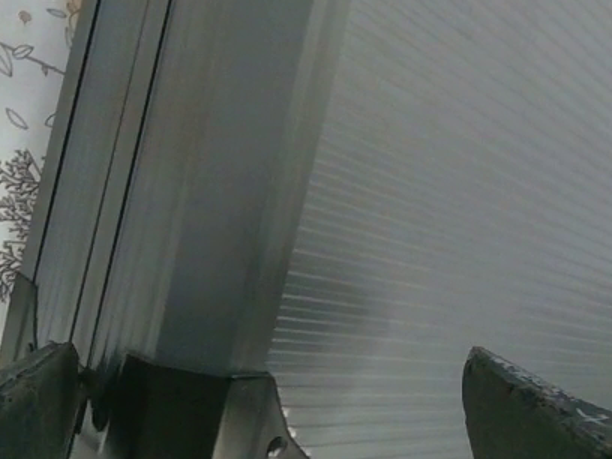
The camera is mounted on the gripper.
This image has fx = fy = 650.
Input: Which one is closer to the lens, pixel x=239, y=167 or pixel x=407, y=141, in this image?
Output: pixel x=239, y=167
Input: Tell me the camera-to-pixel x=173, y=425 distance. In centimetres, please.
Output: approximately 12.7 centimeters
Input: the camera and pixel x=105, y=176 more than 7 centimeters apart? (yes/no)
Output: yes
